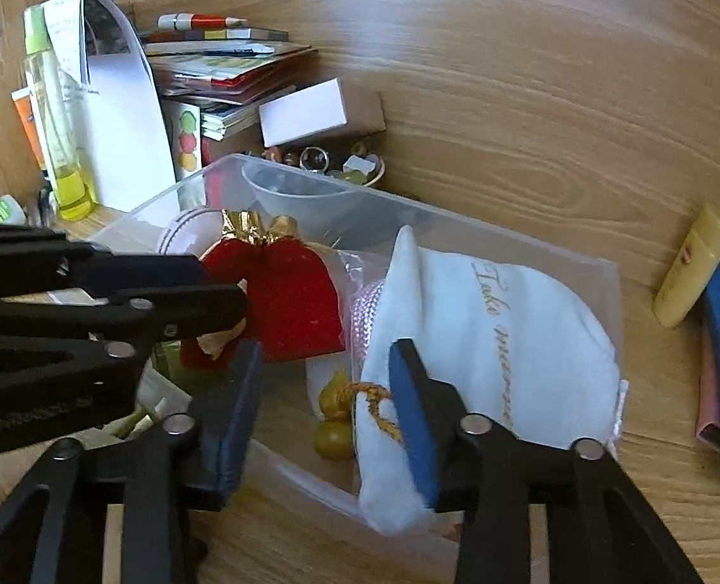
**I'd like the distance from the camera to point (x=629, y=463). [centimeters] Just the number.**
17.3

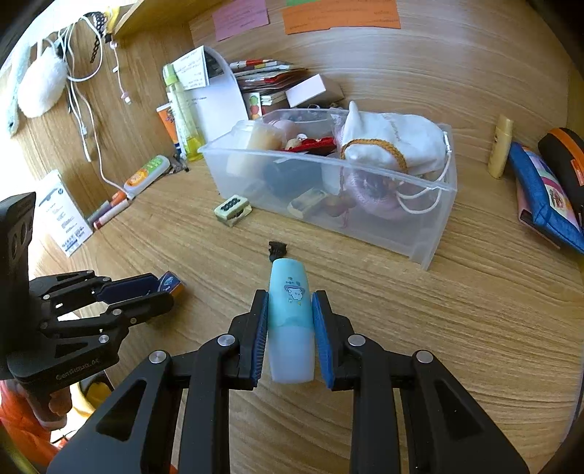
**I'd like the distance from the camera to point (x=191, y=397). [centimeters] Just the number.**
4.9

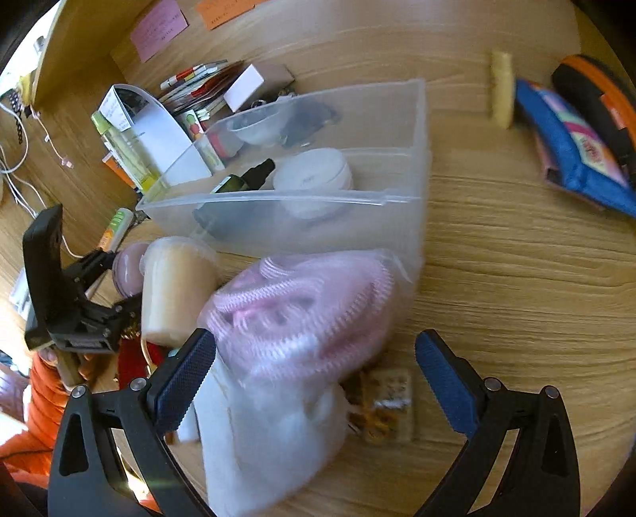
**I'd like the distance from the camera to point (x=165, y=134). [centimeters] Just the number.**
28.3

